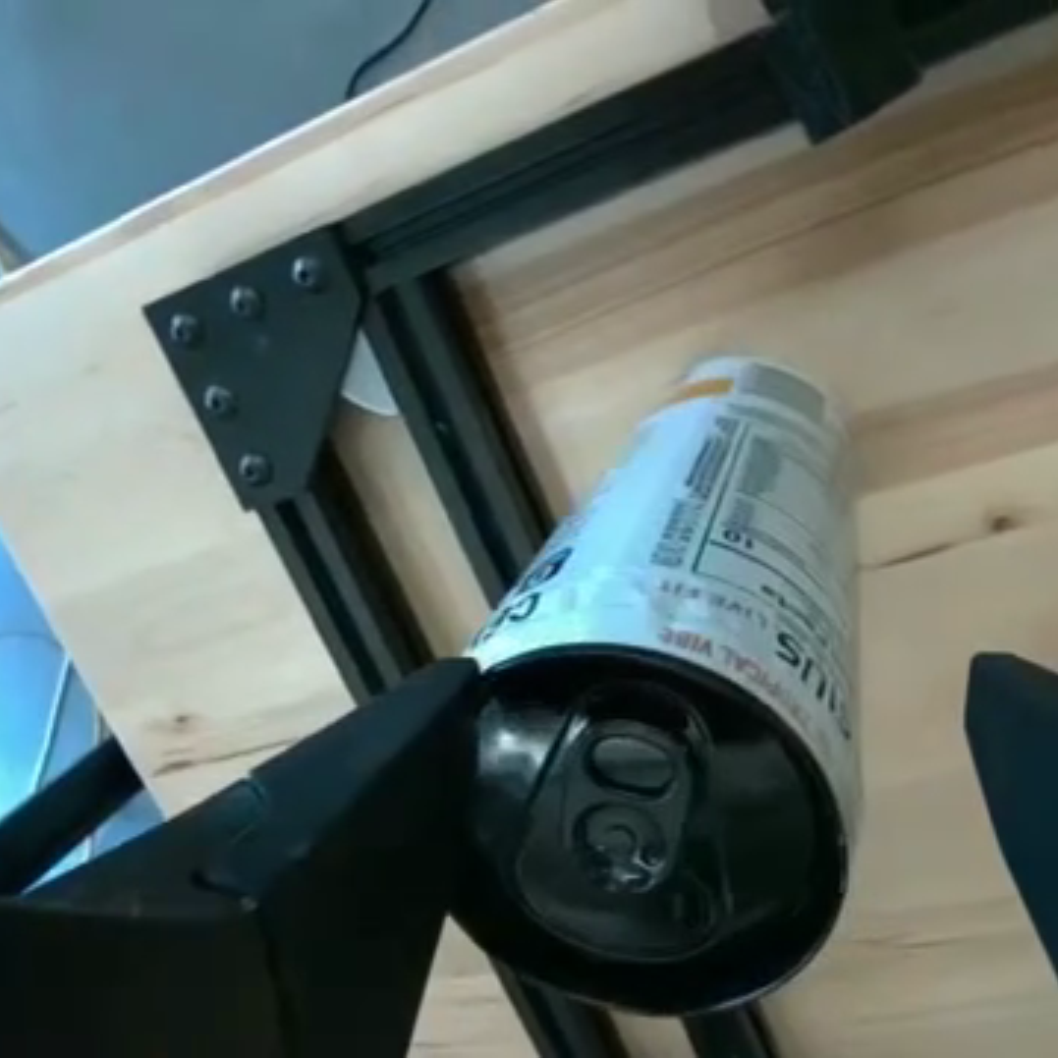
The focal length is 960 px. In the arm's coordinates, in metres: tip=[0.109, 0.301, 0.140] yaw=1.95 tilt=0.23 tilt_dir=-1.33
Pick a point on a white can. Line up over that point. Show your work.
White can: at (670, 767)
Going straight down, the gripper lands at: (734, 703)
Error right in the picture ≈ -0.005 m
Error up in the picture ≈ -0.002 m
Picture right, in the arm's axes = (cos(yaw), sin(yaw)) = (cos(1.95), sin(1.95)) = (-0.370, 0.929)
Picture up, in the arm's axes = (-sin(yaw), cos(yaw)) = (-0.929, -0.370)
Move = error right * picture right + error up * picture up = -0.005 * (-0.370, 0.929) + (-0.002) * (-0.929, -0.370) = (0.004, -0.004) m
Target = tip + move = (0.109, 0.301) + (0.004, -0.004) = (0.113, 0.297) m
Distance to move = sqrt(0.004^2 + (-0.004)^2) = 0.006 m
Lined up before the move (within 0.02 m)? 0.006 < 0.02, so yes
